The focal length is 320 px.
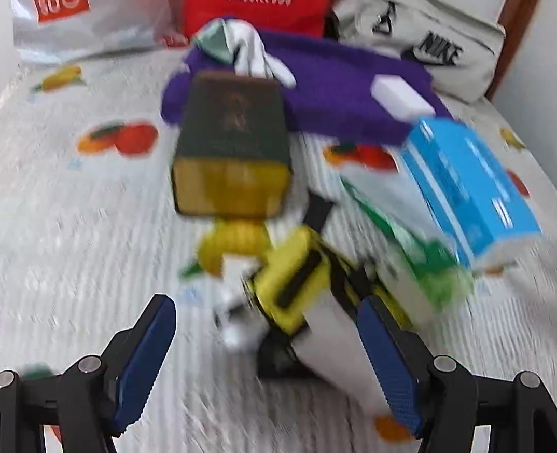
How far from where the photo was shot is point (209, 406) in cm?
15.9

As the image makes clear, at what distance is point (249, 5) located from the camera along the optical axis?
394 mm

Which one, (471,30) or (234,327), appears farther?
(471,30)

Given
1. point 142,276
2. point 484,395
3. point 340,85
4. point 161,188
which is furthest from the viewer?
point 340,85

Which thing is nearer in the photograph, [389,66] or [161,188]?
[161,188]

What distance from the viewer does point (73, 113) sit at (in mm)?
284

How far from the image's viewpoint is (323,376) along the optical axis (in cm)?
15.3

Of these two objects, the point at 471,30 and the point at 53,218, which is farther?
the point at 471,30

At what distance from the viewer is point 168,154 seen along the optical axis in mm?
271

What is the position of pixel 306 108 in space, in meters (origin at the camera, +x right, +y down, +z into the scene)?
(0.028, -0.116, 0.297)

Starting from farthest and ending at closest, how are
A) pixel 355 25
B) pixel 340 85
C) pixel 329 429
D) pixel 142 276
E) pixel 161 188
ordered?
pixel 355 25 > pixel 340 85 > pixel 161 188 > pixel 142 276 > pixel 329 429

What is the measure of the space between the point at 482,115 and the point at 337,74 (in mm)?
309

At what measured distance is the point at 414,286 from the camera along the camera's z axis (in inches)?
7.24

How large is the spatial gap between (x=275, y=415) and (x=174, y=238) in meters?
0.14

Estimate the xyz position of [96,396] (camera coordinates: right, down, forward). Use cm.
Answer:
(-4.4, 4.2, 6.1)

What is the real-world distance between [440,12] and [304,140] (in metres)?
0.38

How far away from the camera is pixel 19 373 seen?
0.14 metres

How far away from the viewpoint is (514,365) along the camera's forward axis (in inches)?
7.89

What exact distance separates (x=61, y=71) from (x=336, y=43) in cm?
40.8

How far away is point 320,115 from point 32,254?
0.29 metres

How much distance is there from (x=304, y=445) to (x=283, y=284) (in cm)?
10.0

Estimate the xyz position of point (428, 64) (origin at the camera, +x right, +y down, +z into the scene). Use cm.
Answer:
(25.5, -27.0, 44.2)

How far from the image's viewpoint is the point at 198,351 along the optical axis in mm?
178
